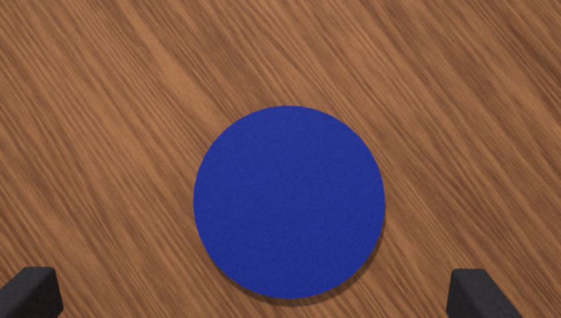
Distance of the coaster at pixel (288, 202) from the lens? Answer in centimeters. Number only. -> 18
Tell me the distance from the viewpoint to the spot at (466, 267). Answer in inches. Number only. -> 7
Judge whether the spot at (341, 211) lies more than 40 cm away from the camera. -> Nope
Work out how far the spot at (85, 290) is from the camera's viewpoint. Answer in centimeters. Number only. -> 19
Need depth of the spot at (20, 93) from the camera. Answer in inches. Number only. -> 8
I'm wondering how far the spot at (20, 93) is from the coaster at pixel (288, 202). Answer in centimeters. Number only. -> 14
